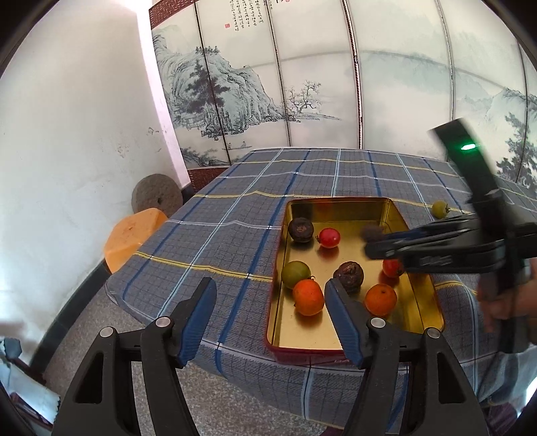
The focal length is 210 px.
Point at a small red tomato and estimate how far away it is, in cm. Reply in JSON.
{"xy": [329, 238], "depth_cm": 28.5}
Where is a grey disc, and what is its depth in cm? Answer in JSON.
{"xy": [157, 191], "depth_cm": 146.7}
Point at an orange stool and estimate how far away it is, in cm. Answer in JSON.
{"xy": [135, 229], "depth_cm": 76.3}
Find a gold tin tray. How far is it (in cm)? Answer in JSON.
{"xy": [297, 338], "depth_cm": 20.1}
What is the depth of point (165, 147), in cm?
156.1
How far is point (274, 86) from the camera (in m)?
1.05
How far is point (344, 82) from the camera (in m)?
0.77
